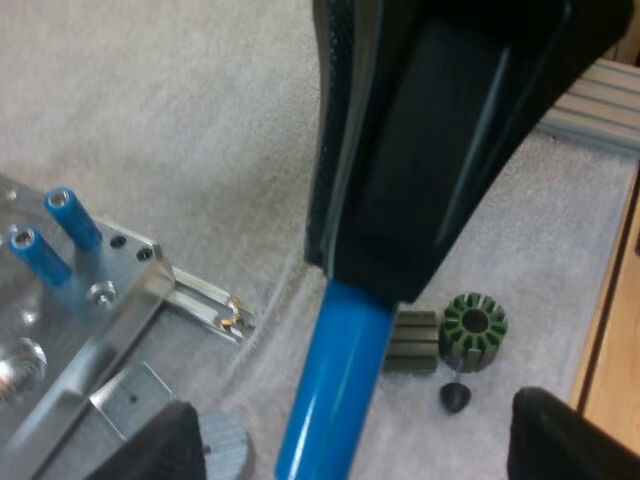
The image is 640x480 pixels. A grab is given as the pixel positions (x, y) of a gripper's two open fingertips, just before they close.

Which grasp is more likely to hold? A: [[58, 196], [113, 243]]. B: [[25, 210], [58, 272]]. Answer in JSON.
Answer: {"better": "A", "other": "slips"}

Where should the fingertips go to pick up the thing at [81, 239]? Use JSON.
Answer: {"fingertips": [[39, 214], [119, 233]]}

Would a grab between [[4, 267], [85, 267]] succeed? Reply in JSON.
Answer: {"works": true}

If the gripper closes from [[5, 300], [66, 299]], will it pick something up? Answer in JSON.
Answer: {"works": false, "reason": "misses"}

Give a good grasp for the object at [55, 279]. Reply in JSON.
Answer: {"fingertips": [[21, 276], [72, 249]]}

